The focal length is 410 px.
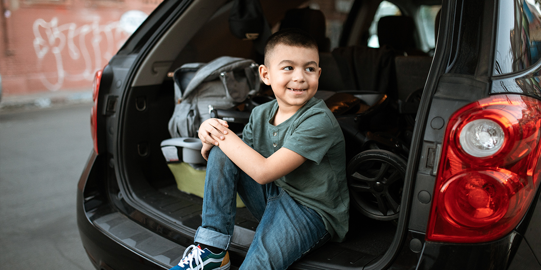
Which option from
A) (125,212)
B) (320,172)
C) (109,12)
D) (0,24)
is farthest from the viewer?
(109,12)

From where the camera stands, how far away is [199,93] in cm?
220

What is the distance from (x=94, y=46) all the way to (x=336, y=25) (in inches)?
344

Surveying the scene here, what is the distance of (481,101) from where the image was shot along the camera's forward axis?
3.27 ft

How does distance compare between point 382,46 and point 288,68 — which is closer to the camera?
point 288,68

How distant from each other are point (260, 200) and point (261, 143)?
0.22 meters

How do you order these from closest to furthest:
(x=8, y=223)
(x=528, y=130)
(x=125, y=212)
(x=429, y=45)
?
(x=528, y=130), (x=125, y=212), (x=8, y=223), (x=429, y=45)

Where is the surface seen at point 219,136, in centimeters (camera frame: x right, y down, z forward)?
(-18, 0, 145)

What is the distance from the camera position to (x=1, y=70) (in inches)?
376

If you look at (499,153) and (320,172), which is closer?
(499,153)

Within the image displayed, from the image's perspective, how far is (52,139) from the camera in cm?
543

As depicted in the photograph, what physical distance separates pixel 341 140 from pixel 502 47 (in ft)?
1.92

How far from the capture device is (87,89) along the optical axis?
10992mm

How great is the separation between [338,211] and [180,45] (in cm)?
125

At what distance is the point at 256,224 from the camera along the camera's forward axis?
168 cm

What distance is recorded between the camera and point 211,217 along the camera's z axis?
144 cm

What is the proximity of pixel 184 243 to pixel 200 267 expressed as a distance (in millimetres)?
193

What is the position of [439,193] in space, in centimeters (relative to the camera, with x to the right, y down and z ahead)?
(43, 15, 105)

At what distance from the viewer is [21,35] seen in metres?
9.67

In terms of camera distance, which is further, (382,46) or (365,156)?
(382,46)

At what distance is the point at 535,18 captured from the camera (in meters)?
1.20

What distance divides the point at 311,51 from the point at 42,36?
10510 millimetres

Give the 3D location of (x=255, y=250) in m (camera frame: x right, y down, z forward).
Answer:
(-0.05, 0.37, 1.32)
